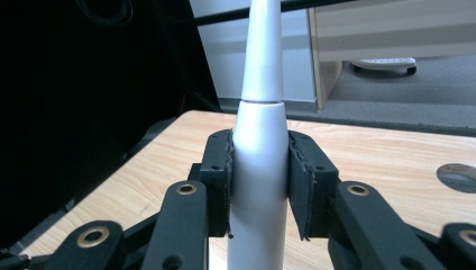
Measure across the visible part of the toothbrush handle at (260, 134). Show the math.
Real span ≈ 2.1 cm
Edge pixels: (232, 133), (287, 136)
Span in pixels = √((287 - 232)² + (136 - 133)²) = 55 px
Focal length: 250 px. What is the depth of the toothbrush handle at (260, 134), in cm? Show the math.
Depth = focal length · real span / span in pixels = 250 · 2.1 / 55 = 9.5 cm
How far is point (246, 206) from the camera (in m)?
0.092
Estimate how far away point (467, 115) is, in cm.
115.0
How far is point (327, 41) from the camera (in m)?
1.214
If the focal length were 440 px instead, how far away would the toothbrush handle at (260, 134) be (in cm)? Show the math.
Depth = focal length · real span / span in pixels = 440 · 2.1 / 55 = 16.8 cm
